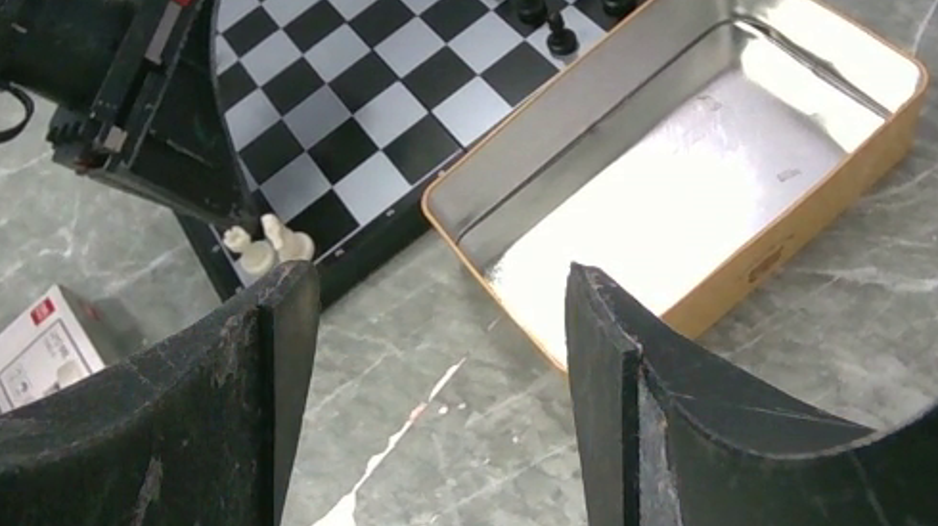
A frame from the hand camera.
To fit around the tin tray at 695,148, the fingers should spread 128 millimetres.
